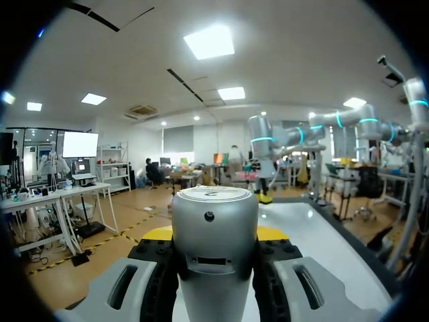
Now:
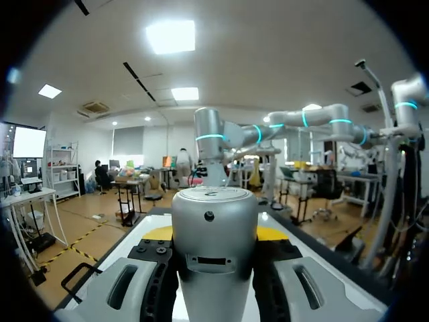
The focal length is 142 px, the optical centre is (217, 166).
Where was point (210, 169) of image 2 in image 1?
[262, 165]
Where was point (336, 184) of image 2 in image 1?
[377, 183]
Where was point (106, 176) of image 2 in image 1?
[157, 172]
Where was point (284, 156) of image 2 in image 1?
[331, 152]
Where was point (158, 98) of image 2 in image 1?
[206, 98]
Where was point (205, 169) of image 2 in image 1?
[259, 164]
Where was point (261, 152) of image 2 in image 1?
[308, 149]
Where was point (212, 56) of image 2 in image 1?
[252, 57]
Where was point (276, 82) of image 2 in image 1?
[316, 77]
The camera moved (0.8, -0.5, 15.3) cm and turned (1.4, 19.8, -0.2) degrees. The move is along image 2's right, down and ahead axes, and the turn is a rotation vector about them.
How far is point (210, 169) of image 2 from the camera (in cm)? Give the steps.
In image 1: (262, 165)
Lens distortion: small
Corrected for the turn = (262, 165) rotated by (-1.4, -19.8, 0.2) degrees = (212, 169)
Parallax in x = 212 − 210 = 2 px, too small to triangulate
Depth by eye ≈ 48.0 cm
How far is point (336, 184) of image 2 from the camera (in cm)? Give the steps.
In image 1: (377, 183)
Lens distortion: too large to triangulate
Depth by eye ≈ 187.1 cm
